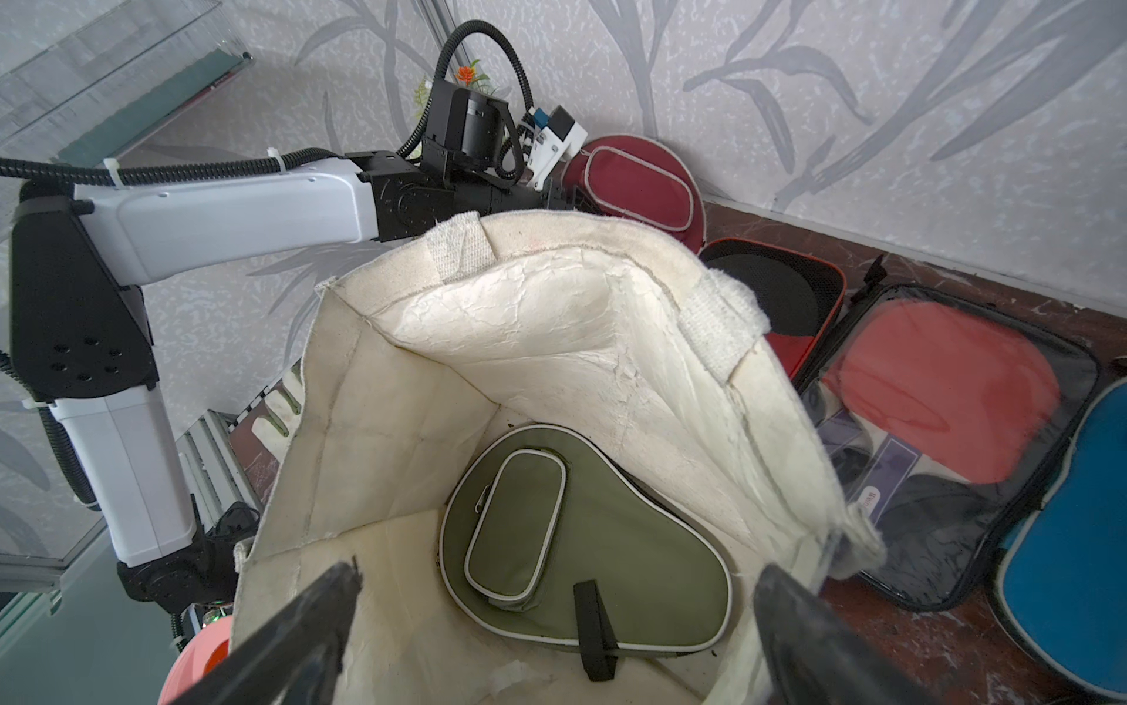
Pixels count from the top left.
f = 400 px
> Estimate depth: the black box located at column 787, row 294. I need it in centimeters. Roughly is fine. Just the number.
45
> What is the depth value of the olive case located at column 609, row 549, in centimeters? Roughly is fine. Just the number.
38
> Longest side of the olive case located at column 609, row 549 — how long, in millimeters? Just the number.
264
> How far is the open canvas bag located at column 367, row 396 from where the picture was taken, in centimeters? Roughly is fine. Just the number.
29
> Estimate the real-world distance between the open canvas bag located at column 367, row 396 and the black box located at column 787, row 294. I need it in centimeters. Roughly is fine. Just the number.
44
